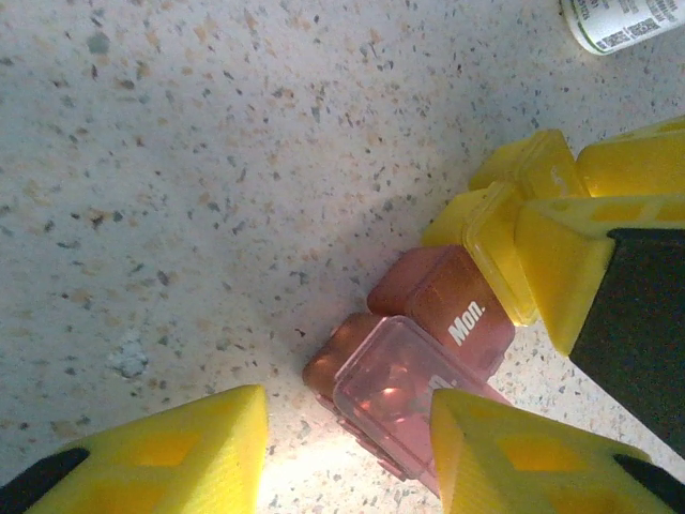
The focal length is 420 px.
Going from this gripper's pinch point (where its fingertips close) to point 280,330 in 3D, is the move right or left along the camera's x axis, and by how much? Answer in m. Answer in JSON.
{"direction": "left", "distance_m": 0.018}

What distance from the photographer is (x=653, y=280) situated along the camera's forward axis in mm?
80

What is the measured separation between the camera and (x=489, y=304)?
0.120 meters

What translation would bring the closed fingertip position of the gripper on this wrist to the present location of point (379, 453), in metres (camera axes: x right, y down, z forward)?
(0.008, 0.016, 0.013)

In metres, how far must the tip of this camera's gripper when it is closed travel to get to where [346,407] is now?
0.004

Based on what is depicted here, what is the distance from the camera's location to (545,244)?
106mm

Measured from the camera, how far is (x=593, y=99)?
191 millimetres

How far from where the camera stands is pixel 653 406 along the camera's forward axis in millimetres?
90

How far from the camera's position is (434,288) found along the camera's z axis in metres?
0.111

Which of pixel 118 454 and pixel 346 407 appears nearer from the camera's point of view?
pixel 118 454

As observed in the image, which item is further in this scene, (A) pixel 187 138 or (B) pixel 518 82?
(B) pixel 518 82

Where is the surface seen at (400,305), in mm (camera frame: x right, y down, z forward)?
(15, 13, 109)

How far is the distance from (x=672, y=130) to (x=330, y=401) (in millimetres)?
144

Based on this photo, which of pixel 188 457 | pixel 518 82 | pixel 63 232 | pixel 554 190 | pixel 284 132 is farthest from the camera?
pixel 518 82

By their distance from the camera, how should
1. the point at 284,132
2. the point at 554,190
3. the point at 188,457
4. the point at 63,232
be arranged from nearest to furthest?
the point at 188,457 < the point at 63,232 < the point at 284,132 < the point at 554,190

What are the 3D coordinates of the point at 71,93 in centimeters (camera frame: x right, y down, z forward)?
(-5.9, -3.5, 8.9)

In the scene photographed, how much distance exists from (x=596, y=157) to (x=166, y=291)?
5.79 inches

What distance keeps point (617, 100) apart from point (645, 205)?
0.468 feet

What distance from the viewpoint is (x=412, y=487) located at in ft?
0.451

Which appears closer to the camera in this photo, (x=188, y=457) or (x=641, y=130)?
(x=188, y=457)

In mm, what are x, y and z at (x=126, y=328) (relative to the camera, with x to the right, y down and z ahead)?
(-50, 16, 95)

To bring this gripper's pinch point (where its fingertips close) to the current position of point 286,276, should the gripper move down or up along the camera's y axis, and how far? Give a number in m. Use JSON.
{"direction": "up", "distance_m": 0.029}

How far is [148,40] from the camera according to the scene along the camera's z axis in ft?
0.319

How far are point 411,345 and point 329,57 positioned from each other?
0.085 metres

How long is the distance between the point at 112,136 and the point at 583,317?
0.115m

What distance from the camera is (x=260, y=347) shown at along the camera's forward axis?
11.1cm

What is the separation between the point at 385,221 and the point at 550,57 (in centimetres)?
11.3
